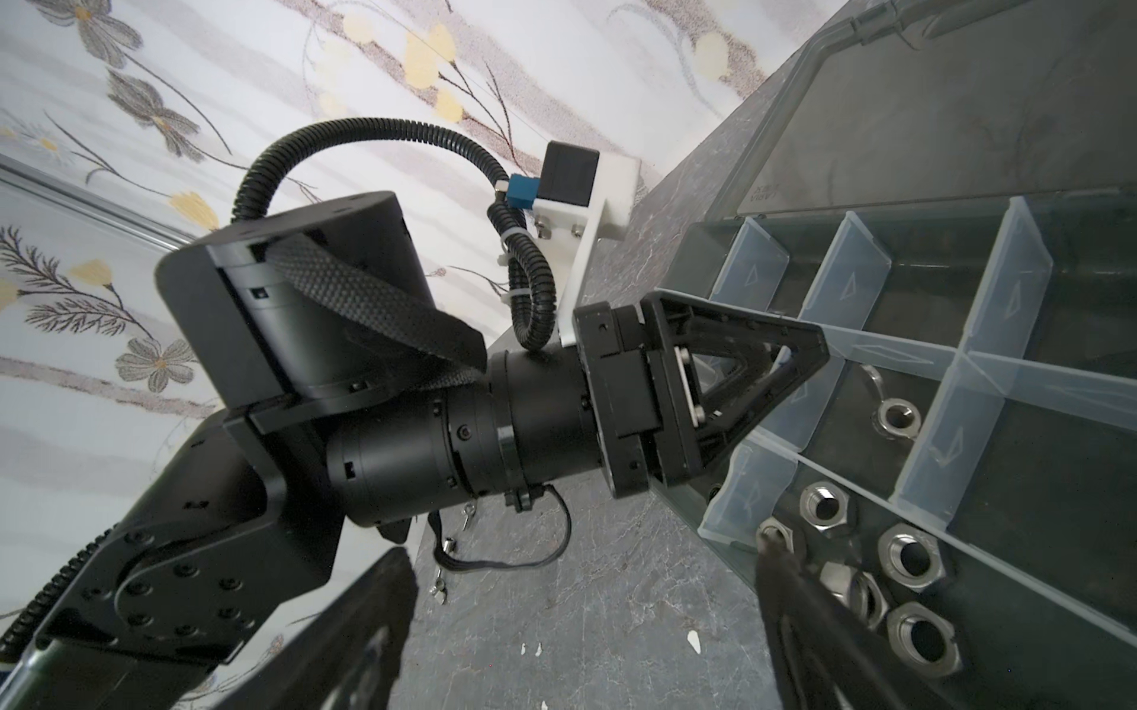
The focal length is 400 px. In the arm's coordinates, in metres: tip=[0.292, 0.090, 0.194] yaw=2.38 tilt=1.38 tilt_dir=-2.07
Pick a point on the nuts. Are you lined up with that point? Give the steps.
Nuts: at (911, 557)
Where the gripper would land if lowered straight down: (914, 652)
Offset right in the picture ≈ 0.015 m
Offset up in the picture ≈ 0.032 m
Picture right, in the arm's axes = (cos(yaw), sin(yaw)) = (cos(2.38), sin(2.38)) = (-0.724, 0.690)
Picture up, in the arm's axes = (-sin(yaw), cos(yaw)) = (-0.690, -0.724)
Move = offset right * picture right + offset up * picture up = 0.015 * (-0.724, 0.690) + 0.032 * (-0.690, -0.724) = (-0.033, -0.013) m
Goal = tip + move = (0.292, 0.090) + (-0.033, -0.013) = (0.259, 0.077) m
Length of the move = sqrt((-0.033)^2 + (-0.013)^2) = 0.035 m
Lined up (within 0.02 m)? 0.035 >= 0.02, so no
